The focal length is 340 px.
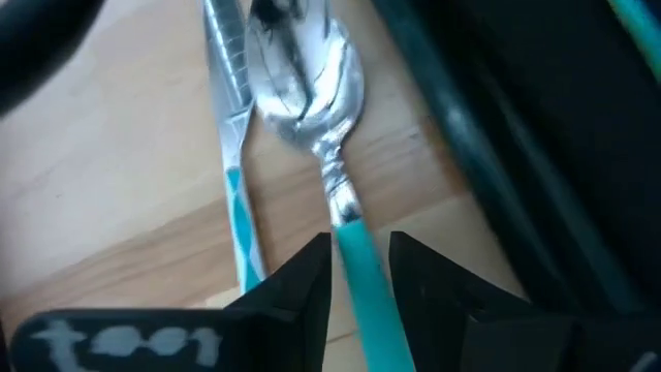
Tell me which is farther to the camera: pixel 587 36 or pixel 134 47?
pixel 134 47

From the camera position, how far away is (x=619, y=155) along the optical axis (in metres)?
0.095

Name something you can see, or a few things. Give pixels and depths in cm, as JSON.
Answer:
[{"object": "spoon", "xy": [309, 71], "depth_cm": 11.5}]

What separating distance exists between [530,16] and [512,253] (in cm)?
7.6

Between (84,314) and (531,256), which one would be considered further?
(531,256)

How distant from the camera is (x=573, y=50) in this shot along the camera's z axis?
0.333 ft

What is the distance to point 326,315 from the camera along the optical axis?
86 millimetres

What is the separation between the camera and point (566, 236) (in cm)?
9.6

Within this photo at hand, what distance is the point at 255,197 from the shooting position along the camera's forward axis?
12.8 cm

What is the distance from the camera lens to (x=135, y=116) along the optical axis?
0.475 ft

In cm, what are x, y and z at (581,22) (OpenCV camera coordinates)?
(7.6, -5.1, 10.1)

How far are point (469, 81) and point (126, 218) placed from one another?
0.473 feet

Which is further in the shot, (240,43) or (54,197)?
(54,197)

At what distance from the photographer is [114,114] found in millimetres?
148

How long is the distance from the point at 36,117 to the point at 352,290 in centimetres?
17.1

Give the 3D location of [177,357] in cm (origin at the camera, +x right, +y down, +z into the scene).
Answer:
(-1.7, 1.8, 3.6)

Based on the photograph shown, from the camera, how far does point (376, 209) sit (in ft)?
0.384

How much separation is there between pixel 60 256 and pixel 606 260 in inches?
8.20
